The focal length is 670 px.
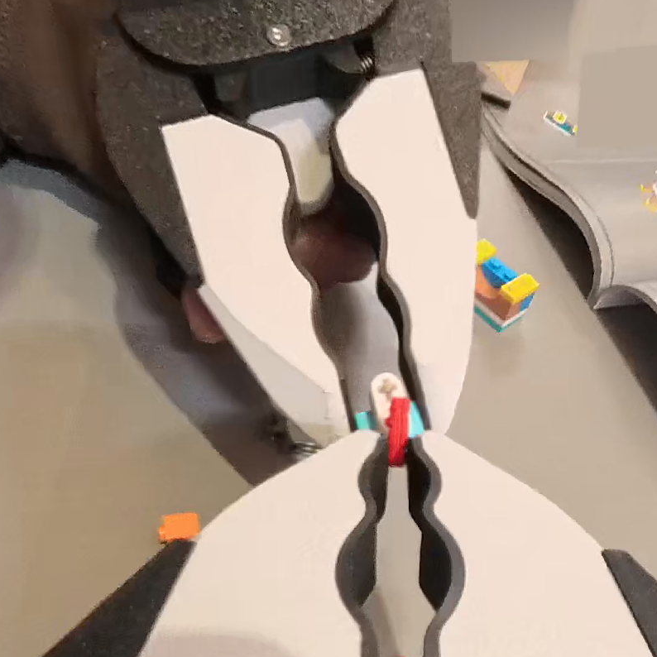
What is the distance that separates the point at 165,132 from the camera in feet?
0.597

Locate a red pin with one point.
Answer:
(396, 443)

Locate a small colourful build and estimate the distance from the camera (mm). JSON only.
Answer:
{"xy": [501, 292], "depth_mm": 274}

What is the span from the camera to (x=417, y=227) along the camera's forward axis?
173mm

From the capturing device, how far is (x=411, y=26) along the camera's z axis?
0.627 feet

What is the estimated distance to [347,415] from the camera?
16.1cm

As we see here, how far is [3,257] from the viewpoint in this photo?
27.6 cm

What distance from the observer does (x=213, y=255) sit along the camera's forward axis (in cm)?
17.2

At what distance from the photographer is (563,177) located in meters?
0.333

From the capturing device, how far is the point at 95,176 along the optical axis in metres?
0.290
